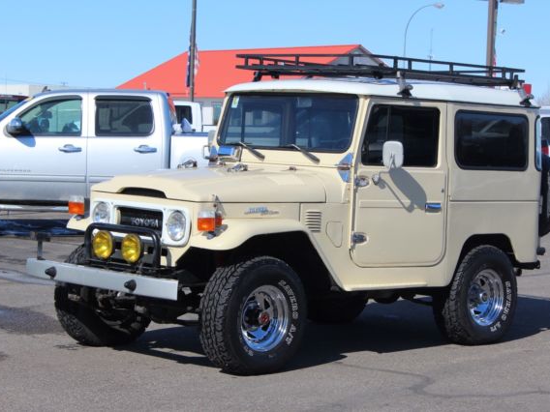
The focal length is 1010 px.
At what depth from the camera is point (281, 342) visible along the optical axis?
23.0ft

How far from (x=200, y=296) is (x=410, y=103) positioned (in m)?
2.28

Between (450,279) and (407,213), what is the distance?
737 millimetres

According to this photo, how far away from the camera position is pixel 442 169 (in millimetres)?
8080

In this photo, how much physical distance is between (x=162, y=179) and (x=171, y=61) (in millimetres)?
71526

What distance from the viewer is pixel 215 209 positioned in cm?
671

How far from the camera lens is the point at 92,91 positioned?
14638 mm

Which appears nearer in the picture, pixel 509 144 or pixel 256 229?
pixel 256 229

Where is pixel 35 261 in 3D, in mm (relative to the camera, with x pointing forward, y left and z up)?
(7347, 1742, -405)

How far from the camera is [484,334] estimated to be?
8.33 m

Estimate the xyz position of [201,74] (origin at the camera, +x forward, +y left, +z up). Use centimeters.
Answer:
(7143, 518, 929)

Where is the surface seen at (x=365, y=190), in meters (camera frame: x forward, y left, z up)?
(7.56, -0.68, 0.12)

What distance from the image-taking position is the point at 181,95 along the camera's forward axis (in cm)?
6932

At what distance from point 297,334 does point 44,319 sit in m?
2.80

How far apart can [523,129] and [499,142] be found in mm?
333

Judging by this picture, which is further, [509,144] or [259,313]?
[509,144]

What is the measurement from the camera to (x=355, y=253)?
7490 millimetres

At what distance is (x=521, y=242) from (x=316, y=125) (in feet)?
7.43

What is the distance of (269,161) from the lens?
7.95 m

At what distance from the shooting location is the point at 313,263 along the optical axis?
24.4ft
